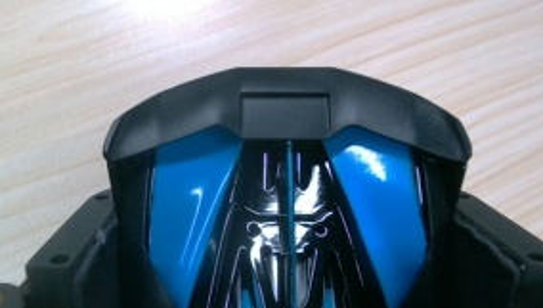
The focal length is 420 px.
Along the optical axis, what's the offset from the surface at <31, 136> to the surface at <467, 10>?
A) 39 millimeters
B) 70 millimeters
B
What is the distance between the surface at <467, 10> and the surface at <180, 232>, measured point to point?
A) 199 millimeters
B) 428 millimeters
A
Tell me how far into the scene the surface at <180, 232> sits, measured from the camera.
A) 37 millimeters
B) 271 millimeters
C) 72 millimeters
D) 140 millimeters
C
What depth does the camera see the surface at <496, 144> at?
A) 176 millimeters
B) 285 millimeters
A
